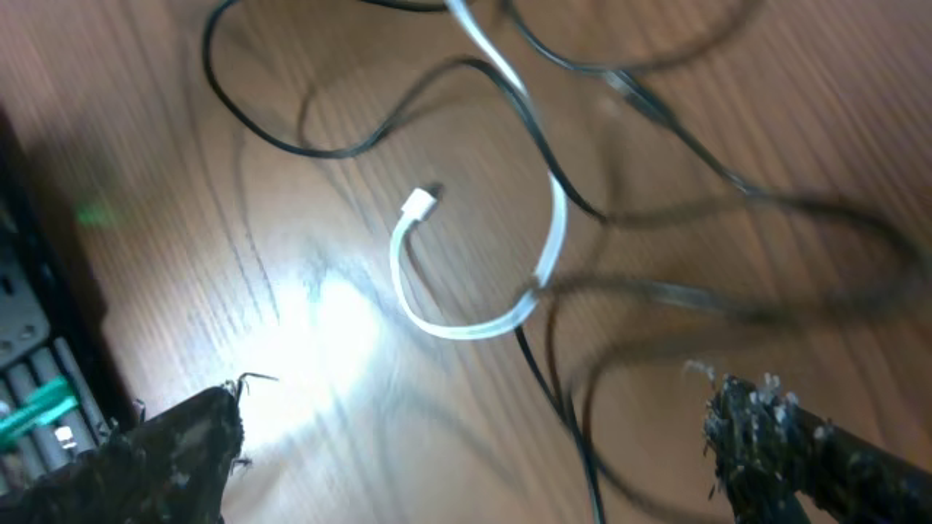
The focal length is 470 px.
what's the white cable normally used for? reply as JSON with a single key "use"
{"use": "charging or connecting electronic devices"}
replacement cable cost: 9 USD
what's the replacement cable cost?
The replacement cable costs 9 USD.
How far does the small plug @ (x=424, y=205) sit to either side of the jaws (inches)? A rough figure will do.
1 in left or so.
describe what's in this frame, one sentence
A wrist camera view of a shiny brown wood-grain surface with a curved white cable, some looping black cables, two dark worn gripper fingers and part of a black object with a green piece at the left.
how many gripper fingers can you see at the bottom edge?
There are two gripper fingers in view.
